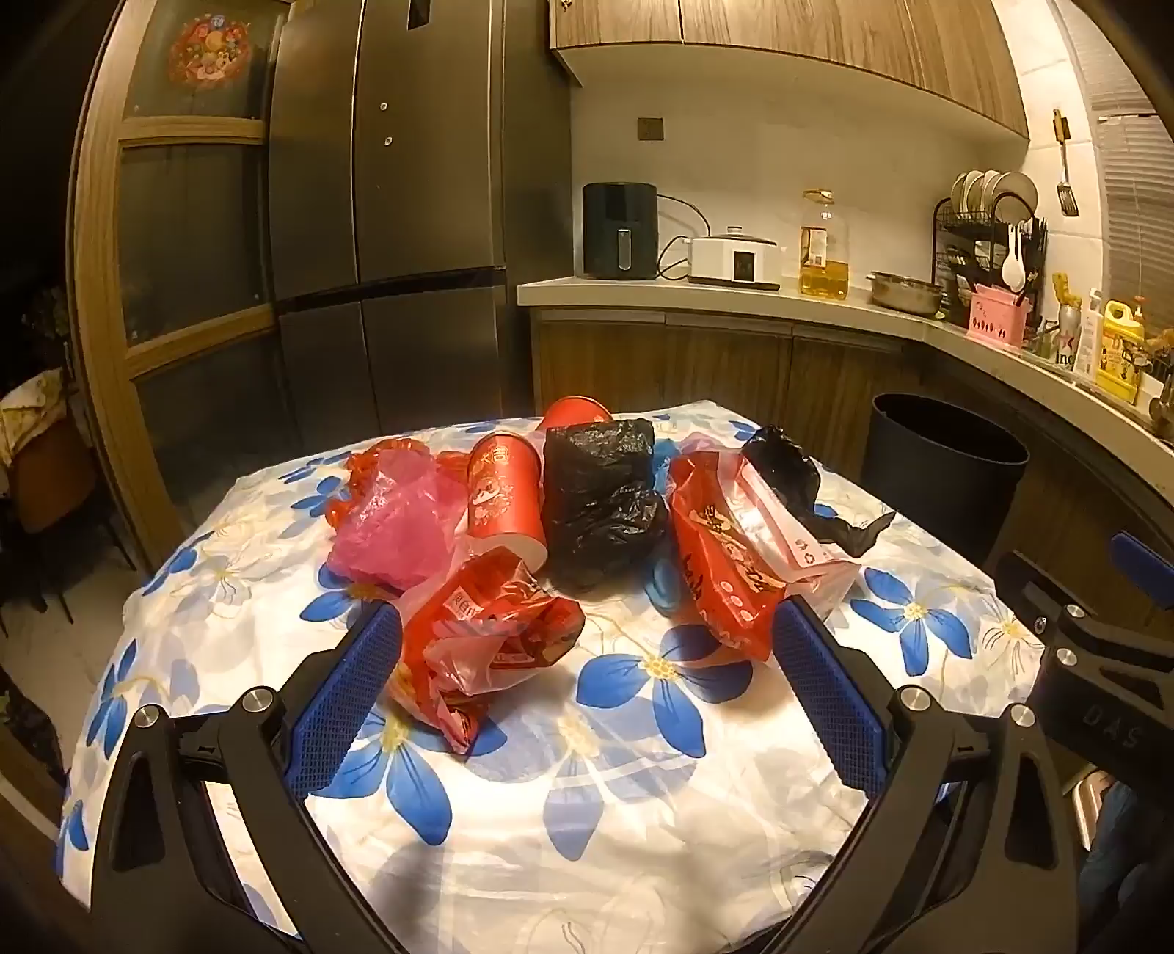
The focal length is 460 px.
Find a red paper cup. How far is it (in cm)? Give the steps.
Location: (503, 492)
Edges: (469, 506), (539, 500)
Apparent span = √((539 − 469)² + (506 − 500)²) = 70 px
Actual span ≈ 4.7 cm
Distance = focal length × actual span / apparent span = 460 × 4.7 / 70 = 30.9 cm
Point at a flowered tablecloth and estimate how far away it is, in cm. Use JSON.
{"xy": [632, 734], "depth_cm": 19.9}
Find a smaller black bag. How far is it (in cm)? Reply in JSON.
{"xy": [793, 478], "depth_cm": 33.6}
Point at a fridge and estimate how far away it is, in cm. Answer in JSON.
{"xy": [397, 206], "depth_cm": 81.5}
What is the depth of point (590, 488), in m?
0.290
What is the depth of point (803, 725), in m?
0.203
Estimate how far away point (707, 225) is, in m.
1.279
